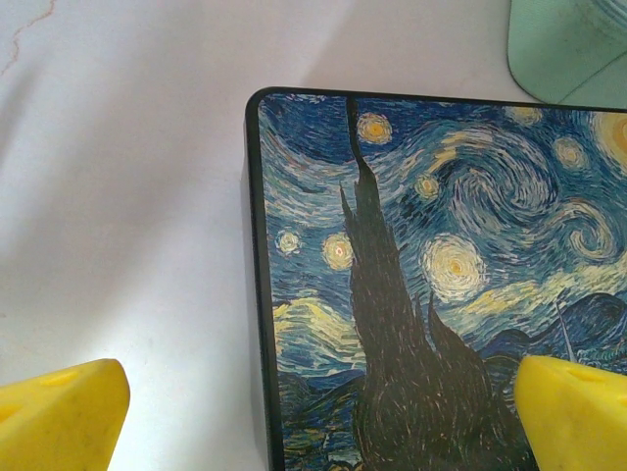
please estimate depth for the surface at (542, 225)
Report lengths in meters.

around 0.188 m

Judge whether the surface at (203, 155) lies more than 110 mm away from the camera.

yes

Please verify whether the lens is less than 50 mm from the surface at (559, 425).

no

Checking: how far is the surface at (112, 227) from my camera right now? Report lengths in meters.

around 0.223 m

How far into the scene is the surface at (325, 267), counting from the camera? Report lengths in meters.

around 0.157 m

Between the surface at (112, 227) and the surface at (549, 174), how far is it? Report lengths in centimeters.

around 24.2 cm

